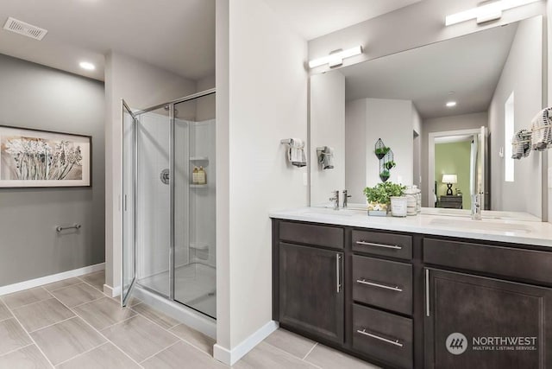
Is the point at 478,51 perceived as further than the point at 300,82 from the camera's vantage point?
No

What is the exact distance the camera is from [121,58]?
2812 millimetres

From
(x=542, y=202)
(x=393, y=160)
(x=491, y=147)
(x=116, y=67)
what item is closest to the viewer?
(x=542, y=202)

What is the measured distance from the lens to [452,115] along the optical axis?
6.72 ft

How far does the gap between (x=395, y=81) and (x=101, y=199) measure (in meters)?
3.68

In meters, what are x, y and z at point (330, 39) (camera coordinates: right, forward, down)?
(0.51, 2.45, -1.34)

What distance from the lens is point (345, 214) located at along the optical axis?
7.25 feet

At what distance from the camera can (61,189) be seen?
10.3 ft

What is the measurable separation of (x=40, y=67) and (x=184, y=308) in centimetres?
312

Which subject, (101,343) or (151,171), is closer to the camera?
(101,343)

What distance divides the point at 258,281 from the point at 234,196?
0.69m

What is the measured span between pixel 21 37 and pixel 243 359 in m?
3.38

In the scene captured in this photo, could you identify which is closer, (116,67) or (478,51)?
(478,51)

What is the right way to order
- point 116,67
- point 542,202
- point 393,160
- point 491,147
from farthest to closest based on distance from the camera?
point 116,67
point 393,160
point 491,147
point 542,202

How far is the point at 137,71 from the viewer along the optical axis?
2969mm

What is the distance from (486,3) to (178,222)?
9.91ft

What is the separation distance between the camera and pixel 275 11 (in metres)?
2.13

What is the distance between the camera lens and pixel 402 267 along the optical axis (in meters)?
1.55

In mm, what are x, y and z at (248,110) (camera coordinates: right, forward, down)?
(-193, 1883, -528)

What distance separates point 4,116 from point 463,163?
171 inches

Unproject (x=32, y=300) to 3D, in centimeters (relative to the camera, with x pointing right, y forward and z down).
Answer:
(-241, 261, 114)

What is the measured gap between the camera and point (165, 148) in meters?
2.73

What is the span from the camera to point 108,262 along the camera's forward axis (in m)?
2.79
